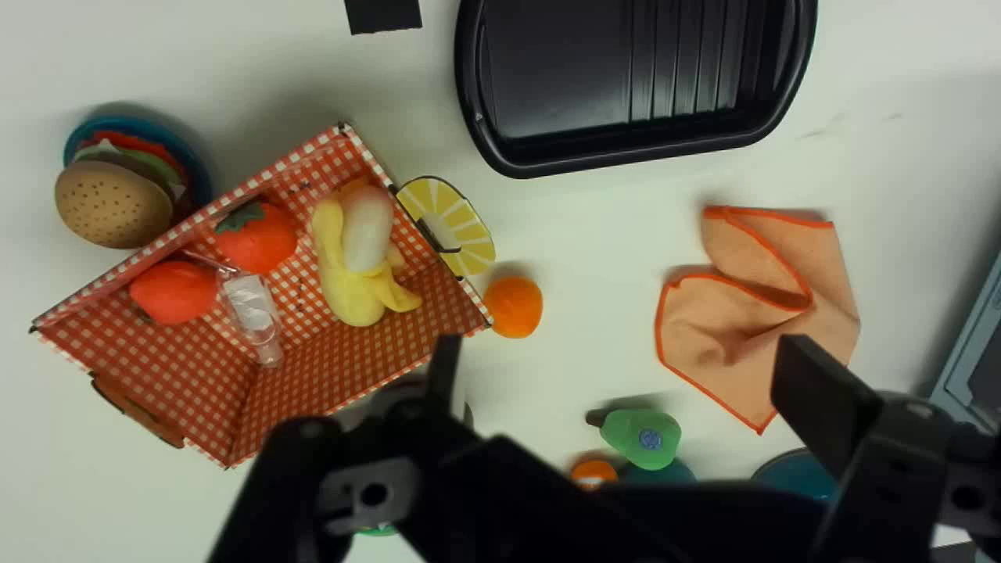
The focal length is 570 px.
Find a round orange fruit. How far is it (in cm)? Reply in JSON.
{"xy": [512, 298], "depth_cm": 49.7}
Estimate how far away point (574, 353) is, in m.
0.581
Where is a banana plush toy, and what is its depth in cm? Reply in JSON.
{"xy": [353, 216], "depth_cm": 40.4}
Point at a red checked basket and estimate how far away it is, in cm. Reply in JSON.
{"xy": [178, 374], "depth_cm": 45.9}
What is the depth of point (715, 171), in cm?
48.8
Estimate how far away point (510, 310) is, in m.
0.496
